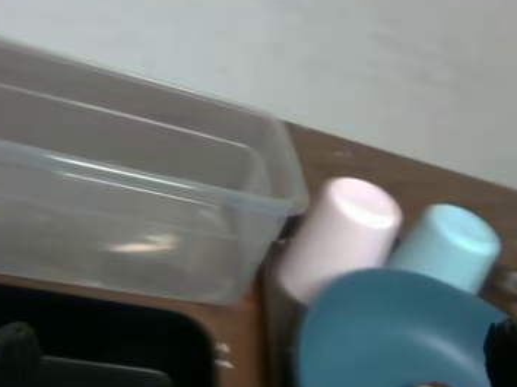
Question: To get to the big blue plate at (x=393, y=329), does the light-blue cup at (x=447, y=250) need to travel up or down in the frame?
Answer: down

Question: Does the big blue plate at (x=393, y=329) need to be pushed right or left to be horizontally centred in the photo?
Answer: left

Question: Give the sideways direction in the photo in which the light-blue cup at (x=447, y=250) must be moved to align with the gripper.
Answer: left

